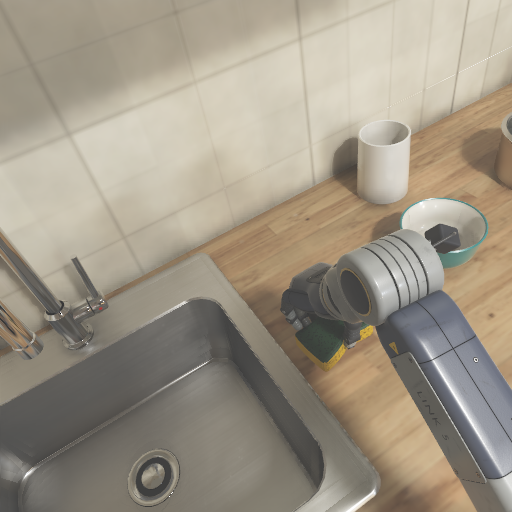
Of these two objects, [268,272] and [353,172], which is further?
[353,172]

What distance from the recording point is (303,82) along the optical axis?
763mm

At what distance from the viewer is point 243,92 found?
71.4cm

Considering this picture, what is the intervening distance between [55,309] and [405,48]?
2.609ft

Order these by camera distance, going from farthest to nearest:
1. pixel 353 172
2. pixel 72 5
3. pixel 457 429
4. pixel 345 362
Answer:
1. pixel 353 172
2. pixel 345 362
3. pixel 72 5
4. pixel 457 429

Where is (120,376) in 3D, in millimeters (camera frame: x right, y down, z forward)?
(-242, 215, 766)

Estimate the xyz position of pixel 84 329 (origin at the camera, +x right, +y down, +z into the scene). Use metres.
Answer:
(-0.288, 0.123, 0.721)

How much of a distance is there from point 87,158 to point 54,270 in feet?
0.672

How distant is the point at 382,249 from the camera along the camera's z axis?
1.135ft

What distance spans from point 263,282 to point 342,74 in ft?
1.352

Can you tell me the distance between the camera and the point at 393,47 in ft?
2.698

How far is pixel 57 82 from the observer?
0.567 m

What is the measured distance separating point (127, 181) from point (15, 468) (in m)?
0.532

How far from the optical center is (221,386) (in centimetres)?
81.9

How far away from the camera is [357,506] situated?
1.609 feet

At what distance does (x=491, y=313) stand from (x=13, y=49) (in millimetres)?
735

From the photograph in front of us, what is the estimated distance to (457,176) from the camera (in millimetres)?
863

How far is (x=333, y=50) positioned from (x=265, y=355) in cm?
53.8

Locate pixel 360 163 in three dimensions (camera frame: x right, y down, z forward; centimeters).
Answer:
(19.8, -17.5, 81.4)

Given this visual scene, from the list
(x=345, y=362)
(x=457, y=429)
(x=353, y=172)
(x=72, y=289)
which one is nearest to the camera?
(x=457, y=429)

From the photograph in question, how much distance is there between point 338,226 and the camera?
0.822 m

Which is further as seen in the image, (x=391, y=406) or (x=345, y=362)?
(x=345, y=362)
